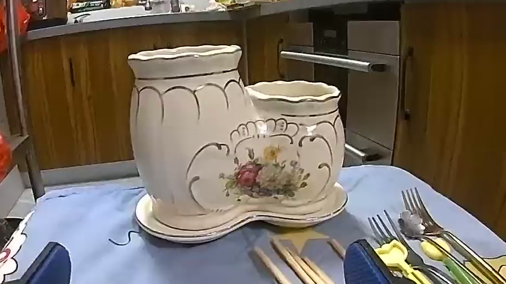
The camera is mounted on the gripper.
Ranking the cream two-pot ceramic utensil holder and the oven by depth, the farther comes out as the oven.
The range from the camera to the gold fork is 19 cm.
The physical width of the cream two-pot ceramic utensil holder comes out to 16 cm.
